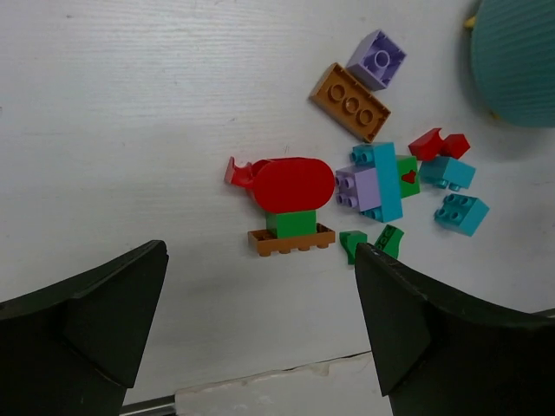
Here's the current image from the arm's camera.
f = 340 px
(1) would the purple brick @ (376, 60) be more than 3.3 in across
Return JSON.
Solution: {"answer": false}
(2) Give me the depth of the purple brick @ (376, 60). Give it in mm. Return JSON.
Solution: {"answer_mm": 273}
